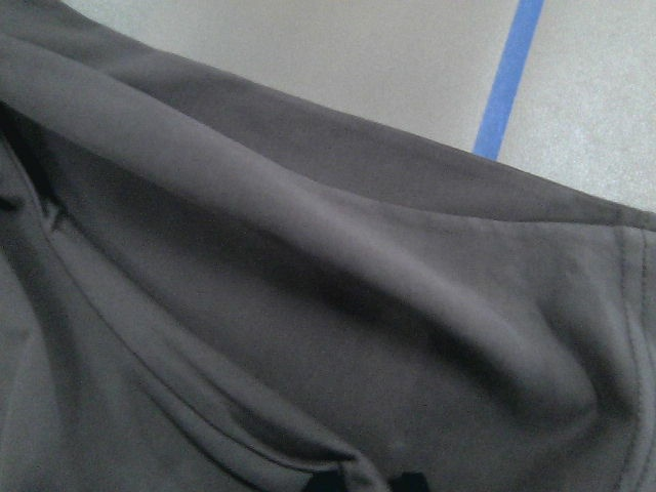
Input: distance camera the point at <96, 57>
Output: 21.2 cm.
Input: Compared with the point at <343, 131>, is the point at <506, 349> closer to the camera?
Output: Yes.
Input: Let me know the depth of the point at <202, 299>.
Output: 17.2 cm.
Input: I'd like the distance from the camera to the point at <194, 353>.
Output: 16.2 cm.
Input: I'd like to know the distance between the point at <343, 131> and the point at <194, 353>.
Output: 10.4 cm.
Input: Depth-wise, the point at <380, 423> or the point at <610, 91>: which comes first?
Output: The point at <380, 423>.
